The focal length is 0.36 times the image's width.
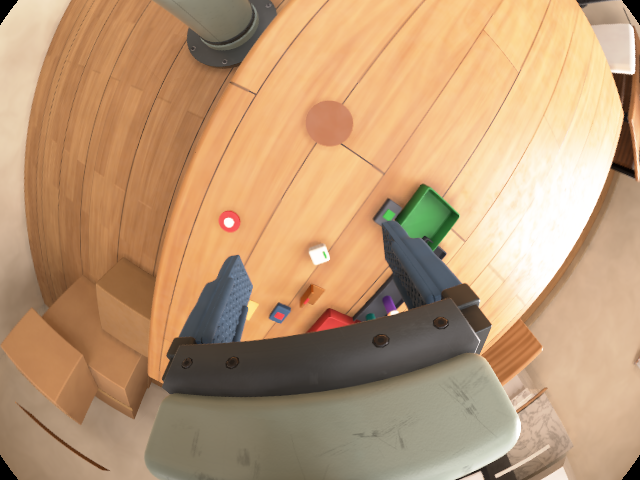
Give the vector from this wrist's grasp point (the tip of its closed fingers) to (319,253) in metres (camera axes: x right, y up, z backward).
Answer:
(0.004, -0.016, -0.313)

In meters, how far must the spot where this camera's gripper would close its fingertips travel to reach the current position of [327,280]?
0.38

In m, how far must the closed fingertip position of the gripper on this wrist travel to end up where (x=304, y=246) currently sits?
0.33

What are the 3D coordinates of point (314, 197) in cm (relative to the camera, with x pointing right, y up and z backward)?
(-1.0, 8.0, -43.5)

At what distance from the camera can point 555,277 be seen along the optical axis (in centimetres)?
170.5

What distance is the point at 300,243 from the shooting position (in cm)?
47.6

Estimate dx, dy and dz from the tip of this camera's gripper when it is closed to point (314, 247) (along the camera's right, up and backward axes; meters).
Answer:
(-0.006, -0.004, -0.317)

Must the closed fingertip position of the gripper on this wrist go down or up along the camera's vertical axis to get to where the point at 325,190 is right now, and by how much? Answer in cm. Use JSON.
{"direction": "up", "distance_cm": 10.4}

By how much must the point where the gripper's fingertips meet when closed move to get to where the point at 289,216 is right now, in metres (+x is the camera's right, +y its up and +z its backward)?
(-0.055, 0.057, -0.296)

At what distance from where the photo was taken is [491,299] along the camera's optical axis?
23.82 inches

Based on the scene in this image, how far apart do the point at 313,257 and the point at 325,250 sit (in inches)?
1.12

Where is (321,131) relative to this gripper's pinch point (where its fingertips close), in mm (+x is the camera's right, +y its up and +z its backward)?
(7, 201, -224)

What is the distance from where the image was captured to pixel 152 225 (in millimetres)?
1214

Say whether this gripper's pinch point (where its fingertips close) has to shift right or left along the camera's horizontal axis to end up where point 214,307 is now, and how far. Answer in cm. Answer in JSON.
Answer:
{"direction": "left", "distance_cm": 4.7}

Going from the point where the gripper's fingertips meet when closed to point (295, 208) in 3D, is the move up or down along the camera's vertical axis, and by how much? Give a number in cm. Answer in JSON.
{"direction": "up", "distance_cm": 7.2}

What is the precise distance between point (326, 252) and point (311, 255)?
31 millimetres

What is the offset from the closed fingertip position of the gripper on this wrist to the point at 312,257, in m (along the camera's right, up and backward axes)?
(-0.011, -0.024, -0.316)

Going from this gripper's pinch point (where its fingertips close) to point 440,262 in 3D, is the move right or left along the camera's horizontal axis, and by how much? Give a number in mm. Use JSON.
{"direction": "right", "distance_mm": 58}

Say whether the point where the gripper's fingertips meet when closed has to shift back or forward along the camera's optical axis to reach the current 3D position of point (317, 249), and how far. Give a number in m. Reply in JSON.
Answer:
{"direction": "forward", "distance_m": 0.310}

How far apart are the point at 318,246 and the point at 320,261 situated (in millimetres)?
32
